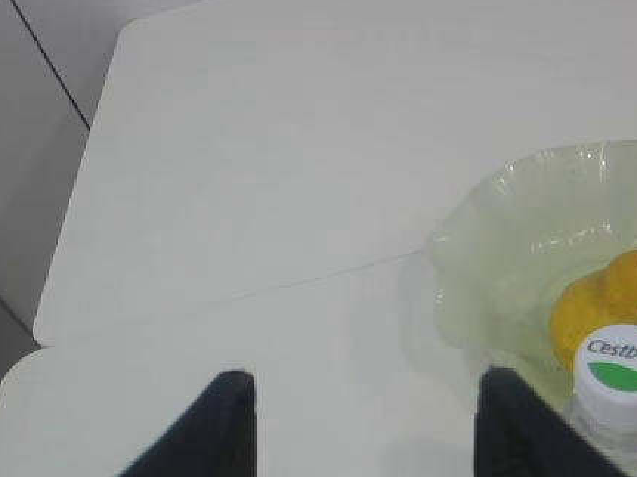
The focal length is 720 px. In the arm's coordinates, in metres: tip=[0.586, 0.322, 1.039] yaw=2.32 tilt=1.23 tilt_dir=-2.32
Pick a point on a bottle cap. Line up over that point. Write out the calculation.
Bottle cap: pixel (627, 368)
Where the gripper would land: below the image
Offset right in the image ≈ 0.065 m
Offset up in the image ≈ 0.075 m
Image right, in the arm's axes = (cos(yaw), sin(yaw)) = (cos(2.32), sin(2.32)) = (-0.681, 0.732)
Image up, in the arm's axes = (-sin(yaw), cos(yaw)) = (-0.732, -0.681)
Move = offset right × image right + offset up × image up = 0.065 × (-0.681, 0.732) + 0.075 × (-0.732, -0.681) = (-0.099, -0.003) m
Target = tip + move = (0.586, 0.322) + (-0.099, -0.003) = (0.487, 0.319) m
Distance to move = √((-0.099)² + (-0.003)²) = 0.099 m
Already lined up (within 0.02 m)? 0.099 ≥ 0.02, so no
